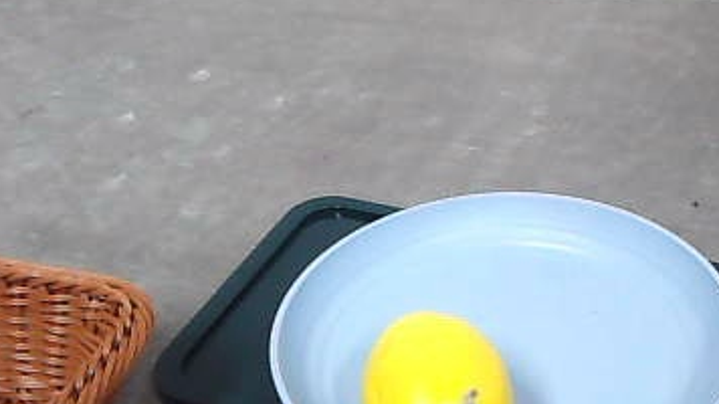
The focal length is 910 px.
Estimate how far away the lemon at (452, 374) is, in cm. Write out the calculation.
Physical size: about 5.5 cm
Opposite edges: (363, 390), (506, 366)
Size in the image = sqrt((506 - 363)^2 + (390 - 366)^2) = 145 px
Depth = focal length * physical size / size in the image = 910 * 5.5 / 145 = 34.5 cm
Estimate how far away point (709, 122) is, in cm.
57.3
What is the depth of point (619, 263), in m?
0.44
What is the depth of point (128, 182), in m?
0.57
